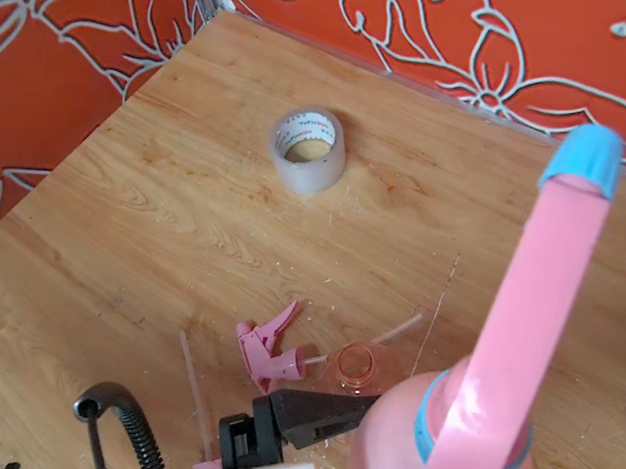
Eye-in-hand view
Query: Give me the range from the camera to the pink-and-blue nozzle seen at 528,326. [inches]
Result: Depth: 3.6 inches.
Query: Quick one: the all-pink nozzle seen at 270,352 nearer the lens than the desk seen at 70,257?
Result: yes
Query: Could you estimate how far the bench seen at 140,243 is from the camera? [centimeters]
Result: I'd say 59.4 centimeters.
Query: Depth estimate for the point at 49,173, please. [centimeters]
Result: 74.5 centimeters or so.
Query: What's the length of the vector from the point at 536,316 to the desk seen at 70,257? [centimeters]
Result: I'd say 61.7 centimeters.
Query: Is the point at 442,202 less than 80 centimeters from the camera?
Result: yes
